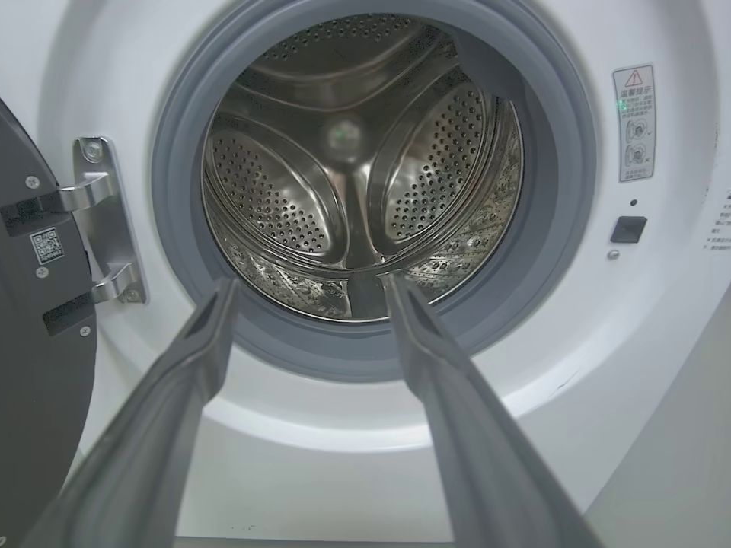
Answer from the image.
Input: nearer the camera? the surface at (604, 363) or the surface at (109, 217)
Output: surface at (109, 217)
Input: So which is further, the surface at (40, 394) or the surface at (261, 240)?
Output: surface at (261, 240)
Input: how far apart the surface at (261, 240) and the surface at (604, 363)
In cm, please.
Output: 56.5
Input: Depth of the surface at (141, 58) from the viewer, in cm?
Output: 22.9
